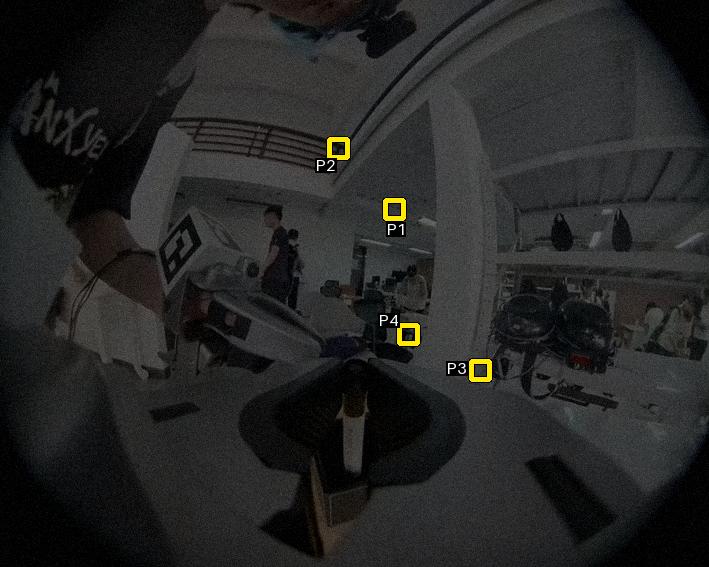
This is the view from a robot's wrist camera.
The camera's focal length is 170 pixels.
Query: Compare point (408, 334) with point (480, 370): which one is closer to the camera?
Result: point (480, 370)
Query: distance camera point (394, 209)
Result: 3.62 m
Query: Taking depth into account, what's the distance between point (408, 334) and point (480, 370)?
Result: 1.37 m
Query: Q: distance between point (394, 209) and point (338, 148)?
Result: 1.82 m
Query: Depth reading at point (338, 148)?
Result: 2.99 m
